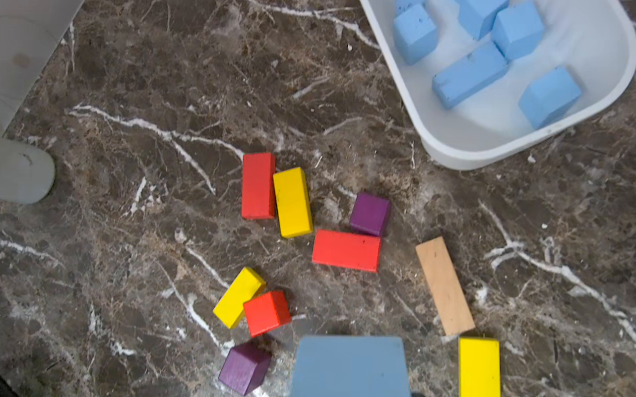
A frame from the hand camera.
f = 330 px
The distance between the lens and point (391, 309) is 29 cm.
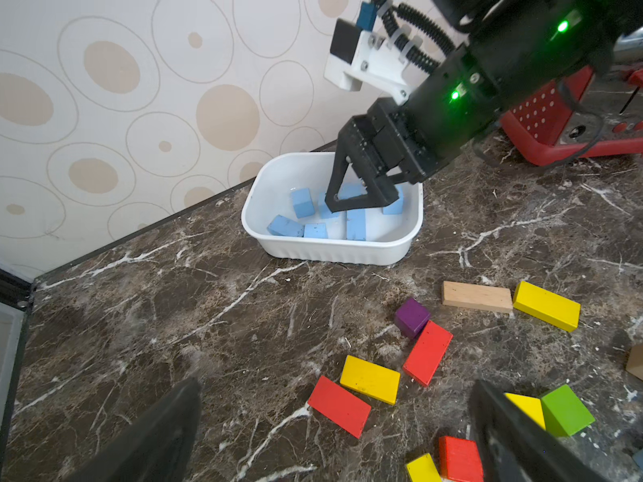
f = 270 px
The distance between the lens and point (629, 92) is 33 cm.
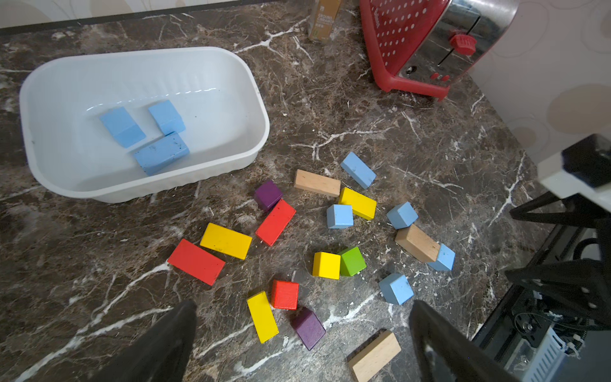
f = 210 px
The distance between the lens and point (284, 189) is 34 cm.
